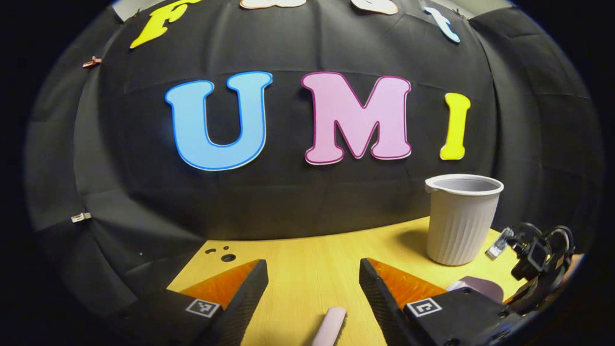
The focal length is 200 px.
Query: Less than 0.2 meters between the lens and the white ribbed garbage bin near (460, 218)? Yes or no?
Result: no
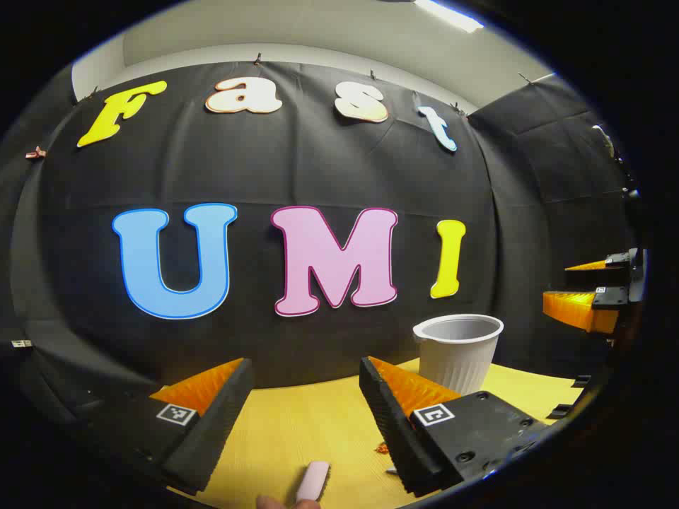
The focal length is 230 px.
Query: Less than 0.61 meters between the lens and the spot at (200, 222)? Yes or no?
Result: yes
